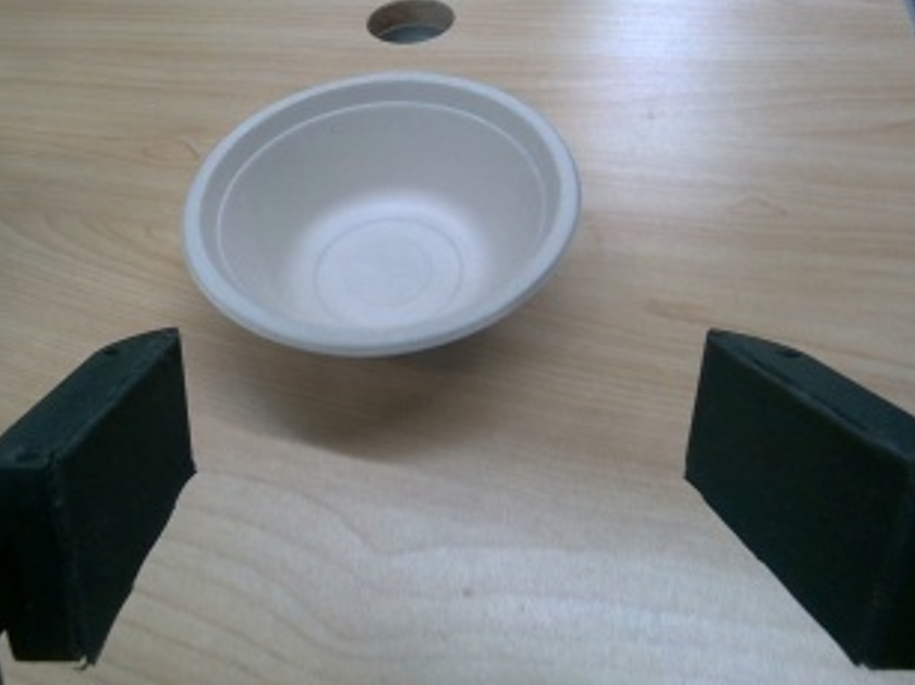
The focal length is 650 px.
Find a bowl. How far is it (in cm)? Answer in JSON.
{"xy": [382, 204], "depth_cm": 27.2}
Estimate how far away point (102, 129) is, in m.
0.335
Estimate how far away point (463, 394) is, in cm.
21.9
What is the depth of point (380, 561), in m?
0.189
